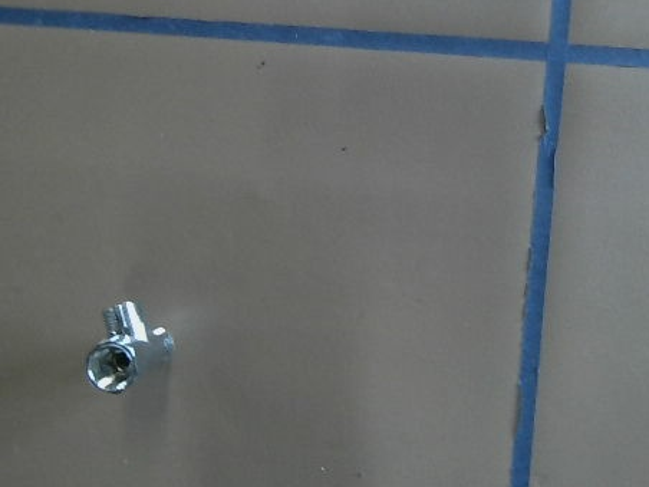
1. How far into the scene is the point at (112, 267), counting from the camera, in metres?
The depth is 0.378 m.
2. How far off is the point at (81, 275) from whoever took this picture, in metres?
0.380 m or so.
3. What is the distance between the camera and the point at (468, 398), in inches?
14.1 in or so.
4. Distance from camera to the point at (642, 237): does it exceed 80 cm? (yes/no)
No.
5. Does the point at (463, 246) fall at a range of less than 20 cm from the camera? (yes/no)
No.
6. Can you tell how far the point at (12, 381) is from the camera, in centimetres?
Close to 38.7 cm.
